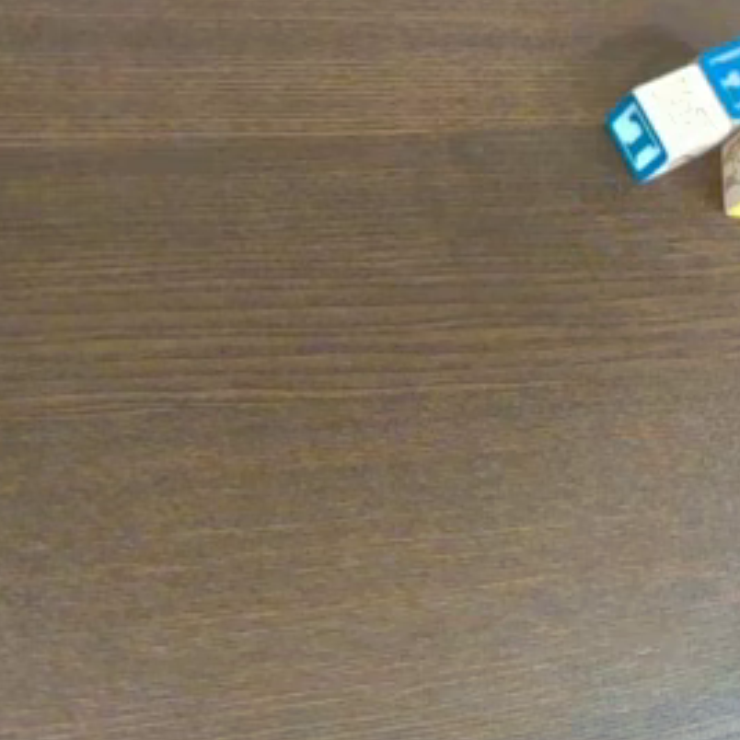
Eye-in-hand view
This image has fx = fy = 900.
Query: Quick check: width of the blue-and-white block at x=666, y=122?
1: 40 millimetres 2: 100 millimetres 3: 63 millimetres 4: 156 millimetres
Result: 1: 40 millimetres
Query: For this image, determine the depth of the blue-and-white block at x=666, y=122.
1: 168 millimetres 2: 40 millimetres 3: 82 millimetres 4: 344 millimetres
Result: 4: 344 millimetres
